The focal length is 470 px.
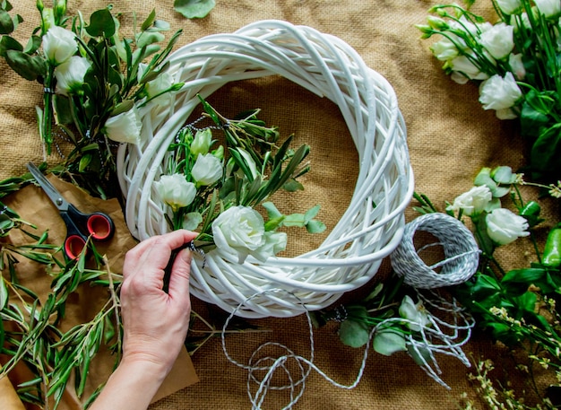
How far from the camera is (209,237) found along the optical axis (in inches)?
26.2

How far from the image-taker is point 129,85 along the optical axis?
2.27 feet

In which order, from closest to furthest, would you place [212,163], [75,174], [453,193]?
[212,163] → [75,174] → [453,193]

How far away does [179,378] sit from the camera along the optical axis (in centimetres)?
78

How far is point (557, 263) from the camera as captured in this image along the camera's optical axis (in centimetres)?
83

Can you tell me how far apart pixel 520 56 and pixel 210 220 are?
688mm

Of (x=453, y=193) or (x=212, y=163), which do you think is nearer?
(x=212, y=163)

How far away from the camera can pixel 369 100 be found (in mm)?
768

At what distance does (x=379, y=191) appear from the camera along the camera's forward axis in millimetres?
792

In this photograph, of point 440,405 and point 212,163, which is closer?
point 212,163

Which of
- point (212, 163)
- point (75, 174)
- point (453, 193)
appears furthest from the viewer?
point (453, 193)

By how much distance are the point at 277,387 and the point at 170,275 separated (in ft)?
1.02

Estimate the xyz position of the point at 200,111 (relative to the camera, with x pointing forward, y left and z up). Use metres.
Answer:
(0.87, 0.15, 0.17)

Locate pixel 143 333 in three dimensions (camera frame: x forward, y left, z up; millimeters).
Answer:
(631, 185, -173)

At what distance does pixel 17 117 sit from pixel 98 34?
0.27 meters

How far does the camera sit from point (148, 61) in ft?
2.86

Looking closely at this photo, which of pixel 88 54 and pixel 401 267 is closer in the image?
pixel 88 54

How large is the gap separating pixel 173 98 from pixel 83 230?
257 mm

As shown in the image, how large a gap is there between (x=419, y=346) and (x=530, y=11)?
0.65 meters

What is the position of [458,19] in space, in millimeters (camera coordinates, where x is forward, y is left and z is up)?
(918, -350, 365)

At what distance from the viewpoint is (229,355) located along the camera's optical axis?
0.83 meters

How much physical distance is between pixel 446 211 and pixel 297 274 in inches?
13.1

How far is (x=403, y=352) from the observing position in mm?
863
